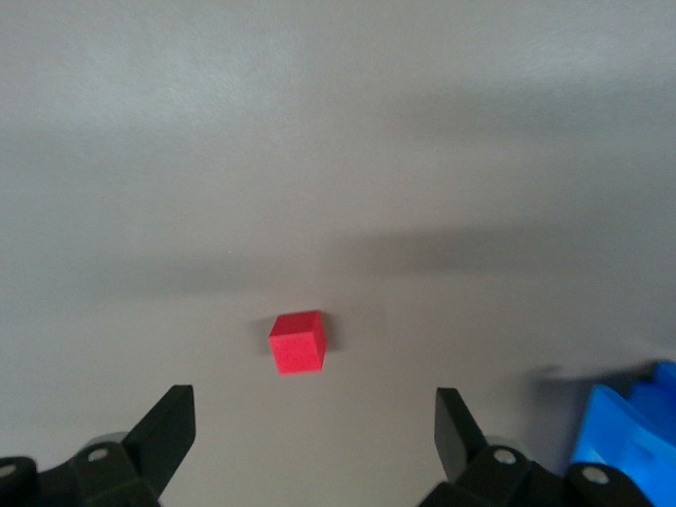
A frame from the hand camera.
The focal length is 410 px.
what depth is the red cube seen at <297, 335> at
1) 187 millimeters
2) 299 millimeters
2
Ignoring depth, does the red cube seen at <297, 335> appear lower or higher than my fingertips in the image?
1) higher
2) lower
1
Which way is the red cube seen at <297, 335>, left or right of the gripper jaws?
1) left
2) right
1
